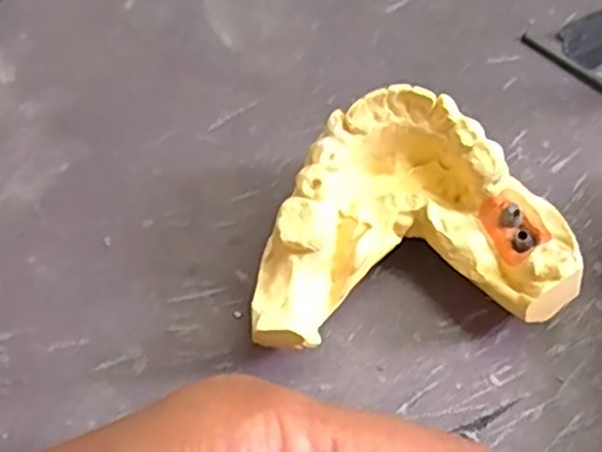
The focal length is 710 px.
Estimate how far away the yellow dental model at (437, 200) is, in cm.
16.6
